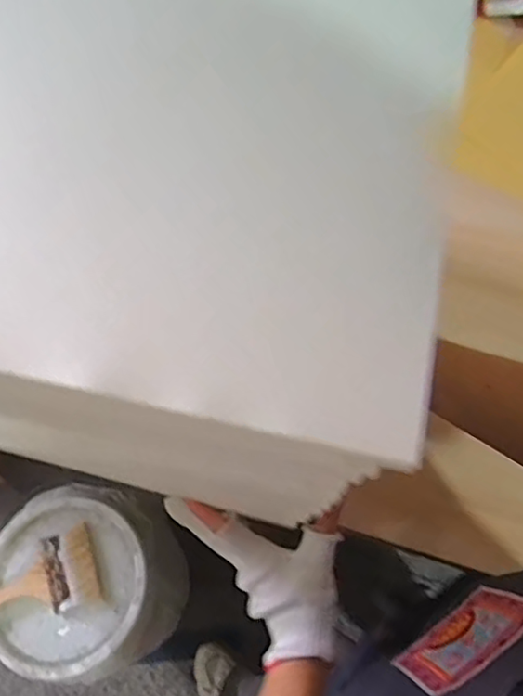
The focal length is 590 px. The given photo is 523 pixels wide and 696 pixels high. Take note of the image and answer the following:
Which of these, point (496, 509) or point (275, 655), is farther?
point (496, 509)

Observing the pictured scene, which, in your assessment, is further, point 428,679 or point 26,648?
point 26,648

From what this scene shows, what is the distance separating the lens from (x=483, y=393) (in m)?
0.499

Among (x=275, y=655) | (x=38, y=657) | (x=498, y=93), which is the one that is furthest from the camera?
(x=38, y=657)

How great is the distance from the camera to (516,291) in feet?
2.274

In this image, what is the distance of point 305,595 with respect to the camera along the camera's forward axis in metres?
0.492

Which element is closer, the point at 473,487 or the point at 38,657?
the point at 473,487

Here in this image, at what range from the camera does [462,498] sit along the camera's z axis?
60.6cm

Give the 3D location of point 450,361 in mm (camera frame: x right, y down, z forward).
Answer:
(167, 11, 522)

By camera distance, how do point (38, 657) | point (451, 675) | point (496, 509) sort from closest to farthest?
1. point (451, 675)
2. point (496, 509)
3. point (38, 657)

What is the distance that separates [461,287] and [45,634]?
0.759 meters

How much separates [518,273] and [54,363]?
0.633 meters

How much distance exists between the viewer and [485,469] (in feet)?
1.978

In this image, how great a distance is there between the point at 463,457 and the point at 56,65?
1.674 feet

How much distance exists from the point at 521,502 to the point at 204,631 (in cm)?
92.8

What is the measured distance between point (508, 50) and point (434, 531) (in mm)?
664

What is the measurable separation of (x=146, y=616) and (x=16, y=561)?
0.697ft

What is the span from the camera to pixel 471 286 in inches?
26.99

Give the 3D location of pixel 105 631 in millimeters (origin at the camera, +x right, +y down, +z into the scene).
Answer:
(-224, 406, 889)

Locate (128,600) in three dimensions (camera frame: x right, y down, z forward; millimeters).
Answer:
(-195, 369, 903)

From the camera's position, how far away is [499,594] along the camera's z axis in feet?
1.252

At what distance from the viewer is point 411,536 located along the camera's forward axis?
0.601 metres

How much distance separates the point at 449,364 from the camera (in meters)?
0.521
